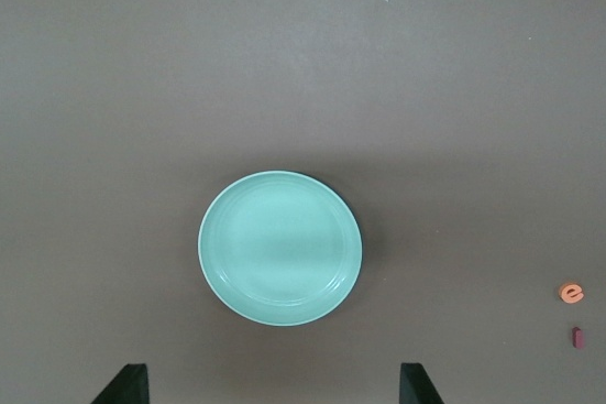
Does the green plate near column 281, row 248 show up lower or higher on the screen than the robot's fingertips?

higher

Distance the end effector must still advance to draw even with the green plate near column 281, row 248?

about 36.6 cm

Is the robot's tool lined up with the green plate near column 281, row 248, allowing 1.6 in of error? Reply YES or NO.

YES

